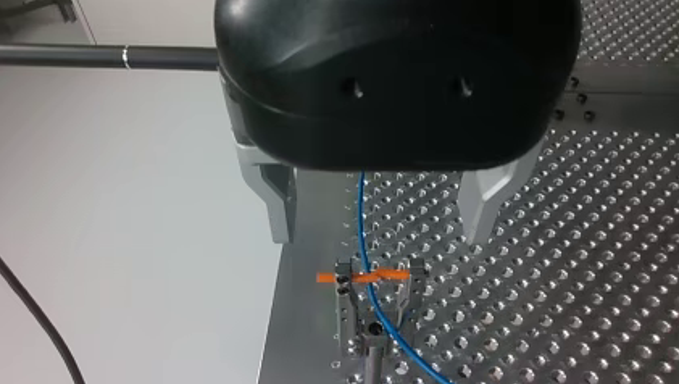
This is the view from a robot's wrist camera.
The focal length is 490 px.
**Question:** What's the z-distance of the spot at x=660, y=147 from the camera, in mm?
**Answer:** 462 millimetres.

**Question:** Which one is more distant from the lens: the spot at x=273, y=294 or the spot at x=141, y=41?
**Answer:** The spot at x=141, y=41.

**Question:** Tell me if the spot at x=529, y=297 is beyond 600 millimetres from the camera. Answer yes or no.
**Answer:** No.

